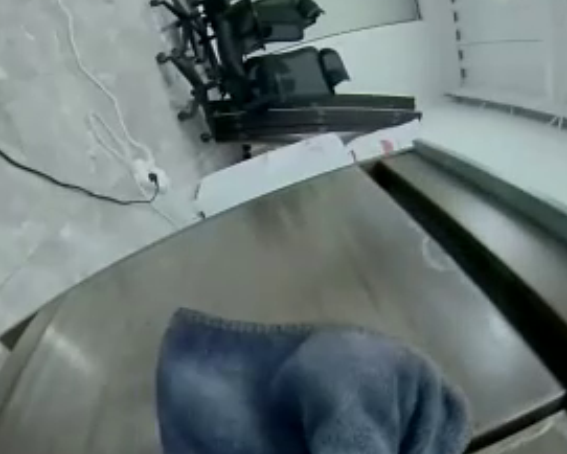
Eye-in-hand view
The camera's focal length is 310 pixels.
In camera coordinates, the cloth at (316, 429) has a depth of 3.3 in.
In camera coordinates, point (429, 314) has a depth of 5.9 in.
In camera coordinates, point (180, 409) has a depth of 4.6 in.
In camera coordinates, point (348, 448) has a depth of 3.0 in.
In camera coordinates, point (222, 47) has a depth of 76.4 in.
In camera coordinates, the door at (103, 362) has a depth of 9.4 in.
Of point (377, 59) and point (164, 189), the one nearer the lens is point (164, 189).
